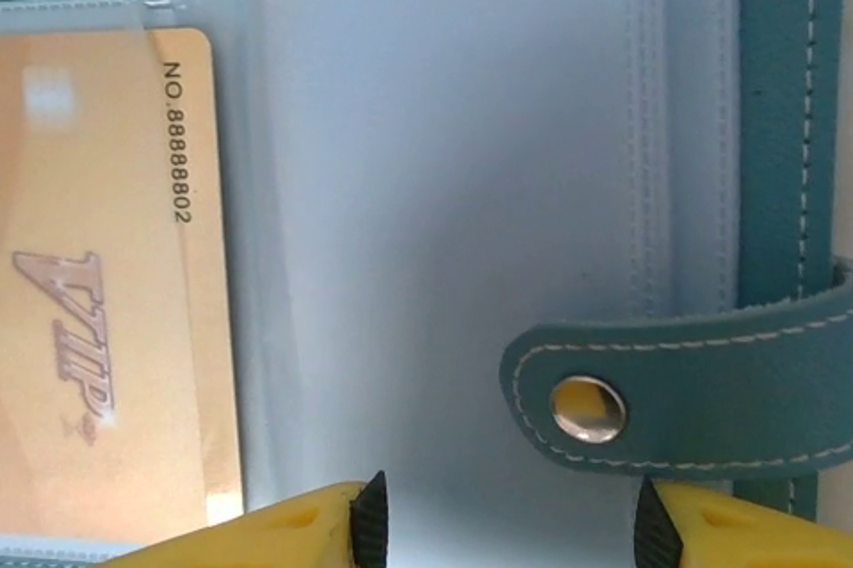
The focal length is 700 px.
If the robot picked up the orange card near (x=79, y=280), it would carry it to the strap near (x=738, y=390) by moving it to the right in the frame.
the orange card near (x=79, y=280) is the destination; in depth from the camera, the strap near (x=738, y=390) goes farther
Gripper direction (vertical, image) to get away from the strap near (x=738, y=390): down.
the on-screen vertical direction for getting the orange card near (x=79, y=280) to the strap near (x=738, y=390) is down
